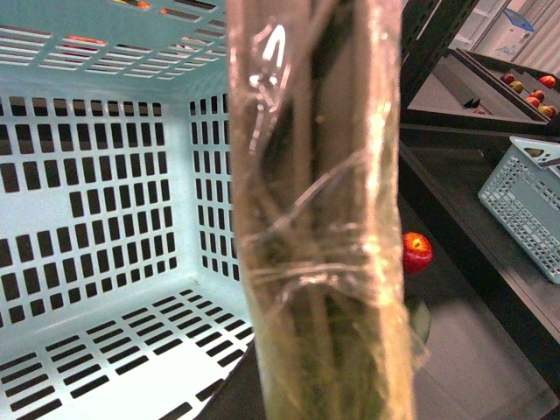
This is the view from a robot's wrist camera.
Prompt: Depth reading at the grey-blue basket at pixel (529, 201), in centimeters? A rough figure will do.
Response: 88 centimeters

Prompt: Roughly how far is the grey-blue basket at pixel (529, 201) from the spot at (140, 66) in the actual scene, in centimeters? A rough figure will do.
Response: 98 centimeters

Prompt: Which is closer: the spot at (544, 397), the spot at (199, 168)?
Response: the spot at (199, 168)

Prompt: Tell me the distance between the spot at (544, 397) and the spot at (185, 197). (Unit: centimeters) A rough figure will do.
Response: 73 centimeters

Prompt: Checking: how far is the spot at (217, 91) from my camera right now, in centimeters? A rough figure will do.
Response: 29 centimeters

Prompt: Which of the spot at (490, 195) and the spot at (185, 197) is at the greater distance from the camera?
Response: the spot at (490, 195)

